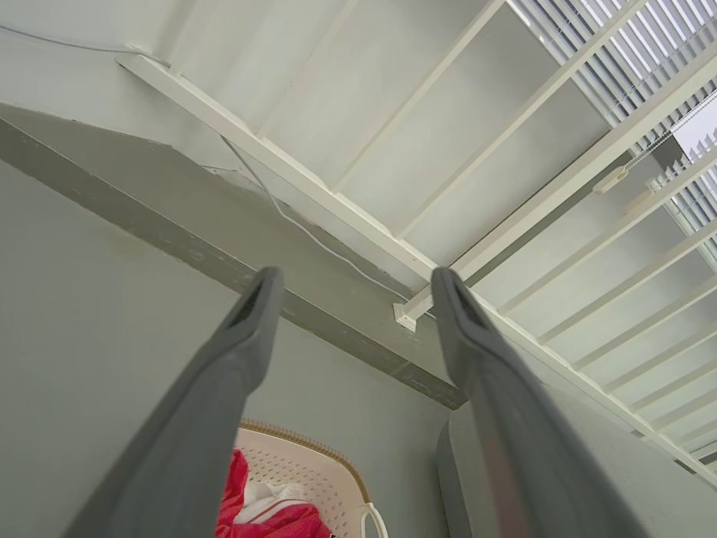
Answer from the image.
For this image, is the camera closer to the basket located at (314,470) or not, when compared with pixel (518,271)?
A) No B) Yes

B)

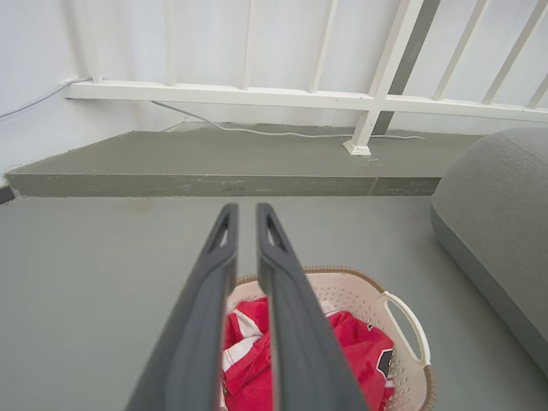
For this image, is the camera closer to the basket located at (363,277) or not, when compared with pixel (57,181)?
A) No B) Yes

B)

